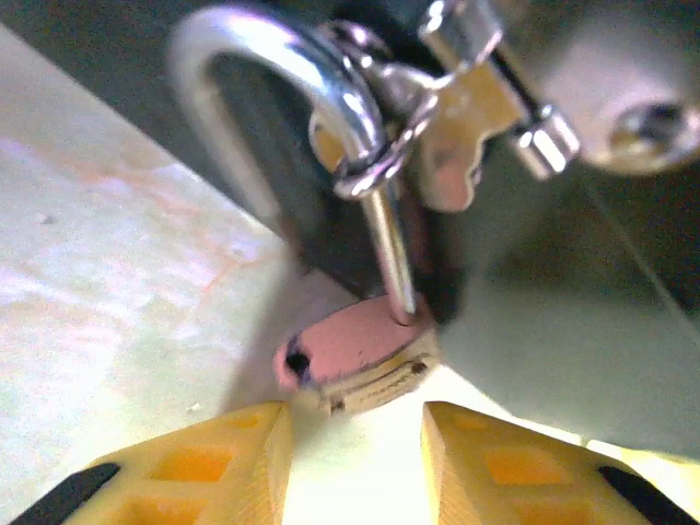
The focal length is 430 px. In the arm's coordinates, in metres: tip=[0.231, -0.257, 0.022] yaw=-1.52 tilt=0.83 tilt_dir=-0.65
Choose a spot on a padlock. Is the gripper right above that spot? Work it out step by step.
Padlock: pixel (352, 356)
Spot straight below the gripper: (354, 396)
Offset right in the image ≈ -0.008 m
Offset up in the image ≈ 0.010 m
Image right, in the arm's axes = (cos(yaw), sin(yaw)) = (cos(-1.52), sin(-1.52)) = (0.051, -0.999)
Image up, in the arm's axes = (-sin(yaw), cos(yaw)) = (0.999, 0.051)
Move = offset right × image right + offset up × image up = -0.008 × (0.051, -0.999) + 0.010 × (0.999, 0.051) = (0.010, 0.009) m
New position = tip + move = (0.231, -0.257) + (0.010, 0.009) = (0.241, -0.248) m
Length of the move = √(0.010² + 0.009²) = 0.013 m
Lined up (within 0.02 m)? 0.013 < 0.02, so yes
